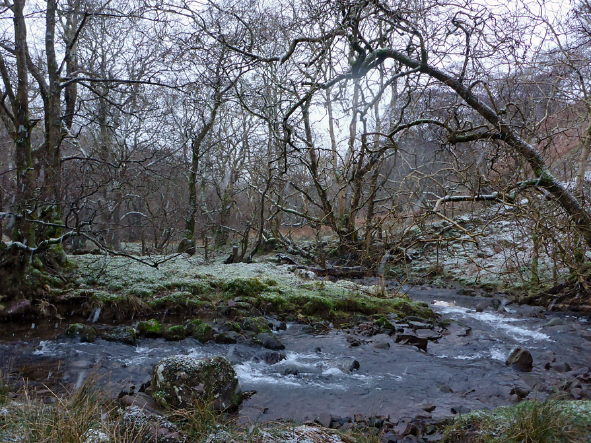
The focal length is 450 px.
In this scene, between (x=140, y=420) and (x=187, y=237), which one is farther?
(x=187, y=237)

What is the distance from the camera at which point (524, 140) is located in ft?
20.0

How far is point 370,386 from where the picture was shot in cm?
594

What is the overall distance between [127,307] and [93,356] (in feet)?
7.65

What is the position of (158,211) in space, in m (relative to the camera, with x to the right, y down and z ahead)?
(-6.00, -0.44, 19.38)

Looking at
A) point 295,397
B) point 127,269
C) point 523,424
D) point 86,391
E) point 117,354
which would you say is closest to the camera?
point 523,424

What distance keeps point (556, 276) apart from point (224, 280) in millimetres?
7409

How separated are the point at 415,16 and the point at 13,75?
8658mm

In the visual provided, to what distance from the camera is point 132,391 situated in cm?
528

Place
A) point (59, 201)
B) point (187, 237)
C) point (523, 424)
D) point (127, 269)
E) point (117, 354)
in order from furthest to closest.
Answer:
point (187, 237)
point (127, 269)
point (59, 201)
point (117, 354)
point (523, 424)

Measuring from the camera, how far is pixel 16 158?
906 centimetres

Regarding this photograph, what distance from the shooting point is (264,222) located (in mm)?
15121

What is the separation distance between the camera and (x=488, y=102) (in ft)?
31.4

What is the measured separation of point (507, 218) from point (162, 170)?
1334cm

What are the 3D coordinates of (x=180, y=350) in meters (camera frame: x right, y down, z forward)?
(-1.87, 2.09, 7.20)

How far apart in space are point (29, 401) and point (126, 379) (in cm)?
200

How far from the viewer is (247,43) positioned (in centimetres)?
754

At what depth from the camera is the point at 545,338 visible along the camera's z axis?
27.0 feet

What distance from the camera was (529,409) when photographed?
4019mm

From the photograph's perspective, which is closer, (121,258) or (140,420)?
(140,420)

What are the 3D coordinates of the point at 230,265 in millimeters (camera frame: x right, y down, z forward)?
(-2016, 1349, 13794)

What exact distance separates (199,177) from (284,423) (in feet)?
56.2

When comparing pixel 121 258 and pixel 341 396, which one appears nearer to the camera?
pixel 341 396
